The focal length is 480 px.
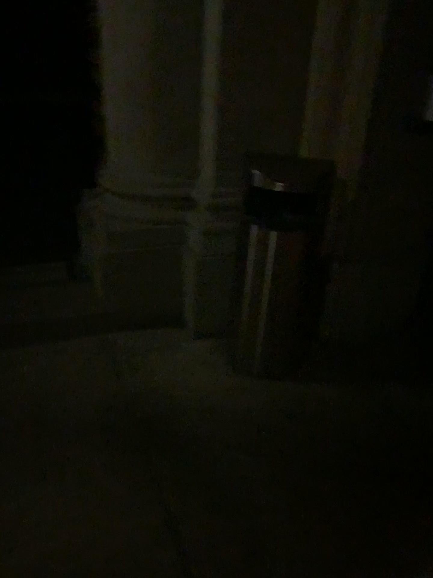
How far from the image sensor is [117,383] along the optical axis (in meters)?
2.29

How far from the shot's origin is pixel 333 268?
260 cm

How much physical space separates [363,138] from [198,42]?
2.97 ft

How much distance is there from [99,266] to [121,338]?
1.36 feet

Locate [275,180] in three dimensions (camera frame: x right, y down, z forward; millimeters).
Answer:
(249, -427, 2014)

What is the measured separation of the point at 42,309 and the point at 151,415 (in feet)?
3.09

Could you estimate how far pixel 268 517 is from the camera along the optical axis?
66.5 inches

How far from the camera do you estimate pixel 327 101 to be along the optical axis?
7.50 ft

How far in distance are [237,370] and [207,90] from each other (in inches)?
53.5

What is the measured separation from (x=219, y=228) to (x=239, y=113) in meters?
0.58

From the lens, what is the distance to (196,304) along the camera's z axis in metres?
2.63

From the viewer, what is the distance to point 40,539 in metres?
1.57

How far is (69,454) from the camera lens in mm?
1892

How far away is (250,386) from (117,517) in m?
0.91

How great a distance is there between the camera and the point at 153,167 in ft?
8.34

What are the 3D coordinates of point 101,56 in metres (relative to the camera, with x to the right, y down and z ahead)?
(-0.56, -1.10, 2.35)

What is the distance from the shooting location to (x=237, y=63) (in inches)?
90.0

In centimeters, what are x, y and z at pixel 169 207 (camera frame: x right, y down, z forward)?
(-25, -41, 261)
